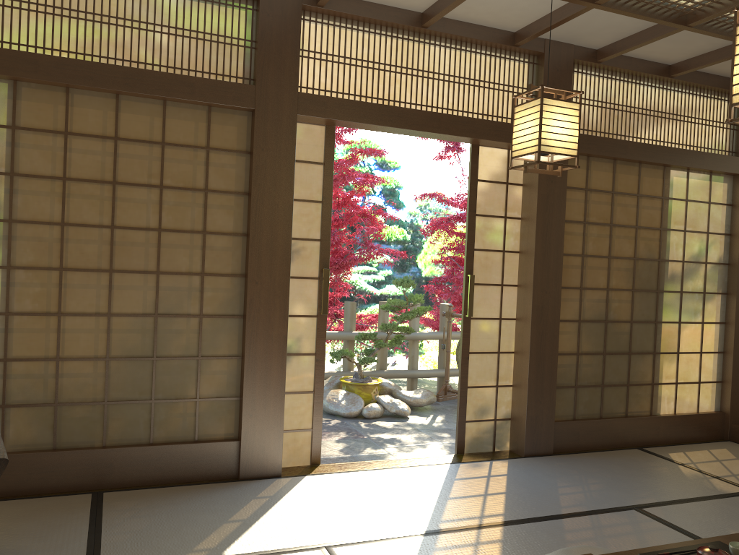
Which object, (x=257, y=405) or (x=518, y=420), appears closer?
(x=257, y=405)

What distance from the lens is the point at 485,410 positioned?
472 cm

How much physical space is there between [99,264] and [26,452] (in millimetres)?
1086

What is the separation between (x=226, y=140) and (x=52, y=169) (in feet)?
3.19

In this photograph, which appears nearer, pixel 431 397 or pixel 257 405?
pixel 257 405

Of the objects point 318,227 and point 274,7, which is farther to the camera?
point 318,227

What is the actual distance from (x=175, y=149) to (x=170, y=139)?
63 millimetres

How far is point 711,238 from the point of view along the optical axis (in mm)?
5343

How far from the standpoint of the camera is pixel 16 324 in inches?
137

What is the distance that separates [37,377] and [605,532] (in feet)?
10.3

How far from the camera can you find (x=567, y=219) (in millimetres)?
4796

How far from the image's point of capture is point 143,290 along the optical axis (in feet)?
12.1

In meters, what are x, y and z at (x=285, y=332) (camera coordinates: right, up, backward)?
(-0.52, -0.34, -3.93)

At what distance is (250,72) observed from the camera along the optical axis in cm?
388

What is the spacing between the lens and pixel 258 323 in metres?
3.86

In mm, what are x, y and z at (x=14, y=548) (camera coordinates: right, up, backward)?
(-1570, -1197, -2828)

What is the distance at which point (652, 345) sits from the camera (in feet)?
16.9

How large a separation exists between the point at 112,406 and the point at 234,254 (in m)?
1.12

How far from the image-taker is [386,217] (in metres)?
8.09

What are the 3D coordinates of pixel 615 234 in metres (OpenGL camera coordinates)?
(1.91, 0.33, -4.97)

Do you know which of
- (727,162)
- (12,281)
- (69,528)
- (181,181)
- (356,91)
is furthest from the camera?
(727,162)

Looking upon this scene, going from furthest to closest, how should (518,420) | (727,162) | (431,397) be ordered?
(431,397), (727,162), (518,420)

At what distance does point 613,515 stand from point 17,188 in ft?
12.2
